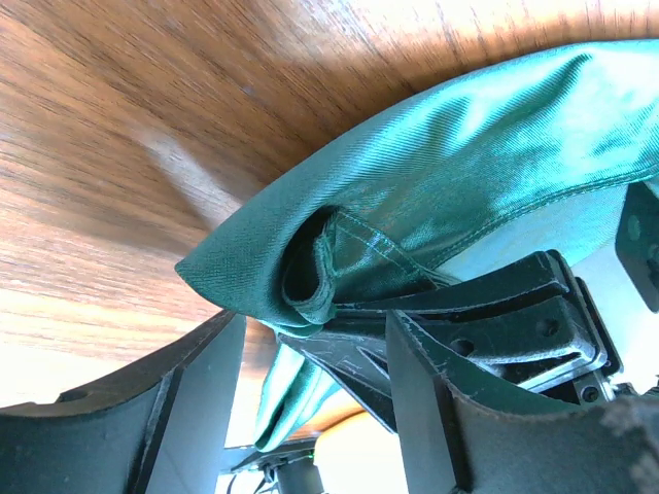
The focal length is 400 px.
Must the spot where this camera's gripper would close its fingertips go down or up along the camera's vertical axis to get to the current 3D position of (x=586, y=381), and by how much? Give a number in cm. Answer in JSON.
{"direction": "down", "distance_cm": 2.3}

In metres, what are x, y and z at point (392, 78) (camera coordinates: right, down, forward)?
(0.015, -0.046, 0.107)

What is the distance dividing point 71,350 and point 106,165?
109 mm

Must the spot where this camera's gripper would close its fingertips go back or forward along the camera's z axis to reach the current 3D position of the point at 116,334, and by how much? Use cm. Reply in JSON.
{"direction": "forward", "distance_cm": 2.3}

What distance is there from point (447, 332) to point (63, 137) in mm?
143

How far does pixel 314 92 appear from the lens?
0.338ft

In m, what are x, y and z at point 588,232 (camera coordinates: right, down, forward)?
(0.143, -0.010, 0.226)

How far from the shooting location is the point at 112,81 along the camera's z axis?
0.279ft

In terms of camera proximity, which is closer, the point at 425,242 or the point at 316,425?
the point at 425,242

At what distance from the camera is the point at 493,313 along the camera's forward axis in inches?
6.50

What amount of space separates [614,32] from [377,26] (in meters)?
0.077

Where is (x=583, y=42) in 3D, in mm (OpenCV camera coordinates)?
(73, -61, 116)

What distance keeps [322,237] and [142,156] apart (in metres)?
0.060

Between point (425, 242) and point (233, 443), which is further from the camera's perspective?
point (233, 443)

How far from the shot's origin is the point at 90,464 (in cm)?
5.4

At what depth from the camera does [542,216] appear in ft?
0.654

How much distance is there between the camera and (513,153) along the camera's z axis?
0.482 feet

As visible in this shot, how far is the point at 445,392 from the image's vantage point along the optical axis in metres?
0.077

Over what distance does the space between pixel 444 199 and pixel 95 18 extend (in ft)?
0.400

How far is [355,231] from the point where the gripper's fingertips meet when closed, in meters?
0.035

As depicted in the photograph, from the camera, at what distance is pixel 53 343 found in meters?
0.161

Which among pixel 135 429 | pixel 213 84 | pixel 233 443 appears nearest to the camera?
pixel 135 429

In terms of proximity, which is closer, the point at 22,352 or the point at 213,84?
the point at 213,84

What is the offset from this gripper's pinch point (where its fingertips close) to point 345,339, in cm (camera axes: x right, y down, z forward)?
(1.2, 1.4, 2.7)

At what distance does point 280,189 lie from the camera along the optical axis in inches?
4.29

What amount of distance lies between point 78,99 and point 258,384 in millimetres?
240

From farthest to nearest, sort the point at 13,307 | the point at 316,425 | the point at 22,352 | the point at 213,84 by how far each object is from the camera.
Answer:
the point at 316,425 > the point at 22,352 > the point at 13,307 > the point at 213,84
